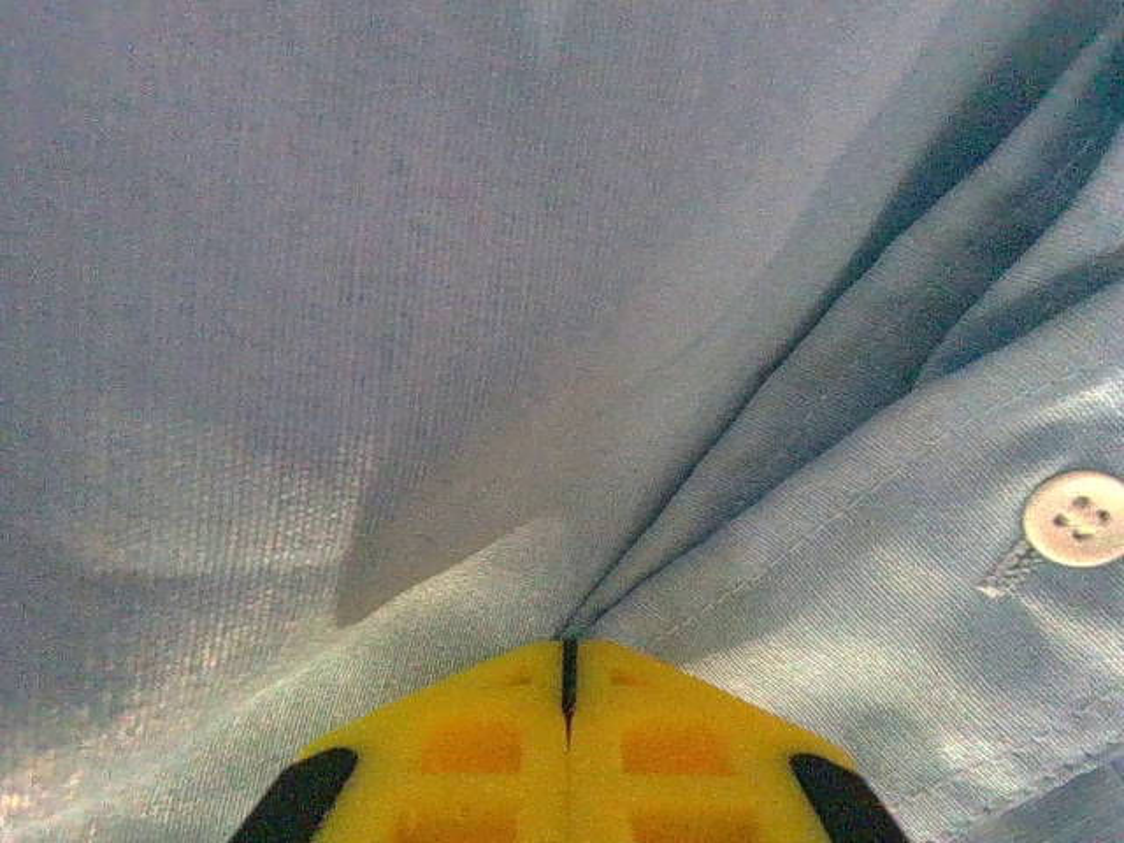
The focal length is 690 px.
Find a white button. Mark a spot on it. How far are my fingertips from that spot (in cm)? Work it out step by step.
Where the fingertips would meet: at (569, 636), depth ≈ 9.5 cm
White button: at (1073, 517), depth ≈ 8.1 cm
Forward = object depth − fingertip depth = 8.1 − 9.5 = -1.4 cm
Right of the fingertips ≈ 6.0 cm
Down from the fingertips ≈ -1.8 cm
Straight-line distance = √(forward² + right² + down²) = √((-1.4)² + 6.0² + (-1.8)²) = 6.4 cm
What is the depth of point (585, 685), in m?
0.076
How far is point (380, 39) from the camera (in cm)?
6.0
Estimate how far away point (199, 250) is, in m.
0.061
